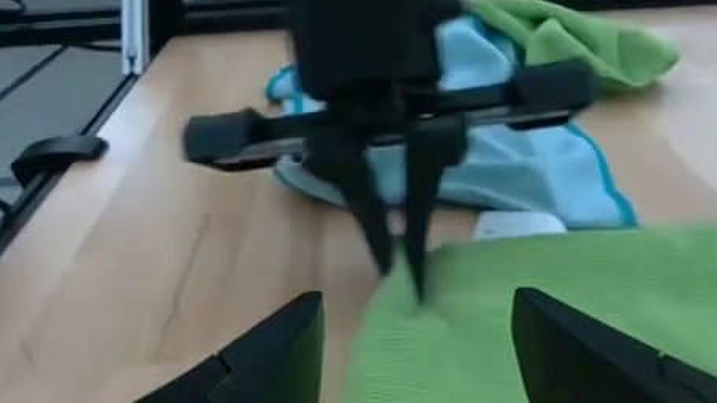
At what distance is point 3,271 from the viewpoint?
280 mm

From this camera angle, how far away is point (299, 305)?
0.095 m

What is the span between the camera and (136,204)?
1.066ft

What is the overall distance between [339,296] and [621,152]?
22.3 cm

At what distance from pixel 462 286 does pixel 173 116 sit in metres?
0.295

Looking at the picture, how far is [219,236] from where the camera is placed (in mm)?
294

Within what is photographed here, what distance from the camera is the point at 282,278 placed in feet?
0.859

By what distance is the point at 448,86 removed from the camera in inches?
15.20

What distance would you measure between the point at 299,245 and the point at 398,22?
136mm

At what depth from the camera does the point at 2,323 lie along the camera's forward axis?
249 mm

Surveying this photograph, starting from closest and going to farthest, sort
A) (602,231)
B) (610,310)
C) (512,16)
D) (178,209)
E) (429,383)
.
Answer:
(429,383) < (610,310) < (602,231) < (178,209) < (512,16)

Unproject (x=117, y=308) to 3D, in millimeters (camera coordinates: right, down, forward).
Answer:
(-119, 53, 252)

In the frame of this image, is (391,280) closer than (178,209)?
Yes

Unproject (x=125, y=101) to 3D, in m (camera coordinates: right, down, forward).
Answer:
(-0.205, -0.087, 0.457)

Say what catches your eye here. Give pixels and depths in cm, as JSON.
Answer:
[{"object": "cloth", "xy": [635, 286], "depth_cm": 24.1}]

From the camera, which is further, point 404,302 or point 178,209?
point 178,209

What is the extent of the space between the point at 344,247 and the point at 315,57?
0.111m

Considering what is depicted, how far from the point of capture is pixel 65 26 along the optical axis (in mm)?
595
